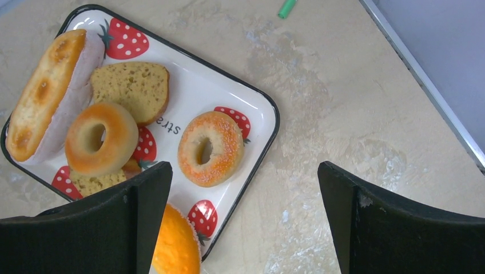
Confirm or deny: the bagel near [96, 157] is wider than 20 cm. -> No.
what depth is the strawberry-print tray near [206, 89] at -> 13.8 in.
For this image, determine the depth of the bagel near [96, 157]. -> 11.6 in.
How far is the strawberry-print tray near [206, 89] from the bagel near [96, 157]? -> 6.4 in.
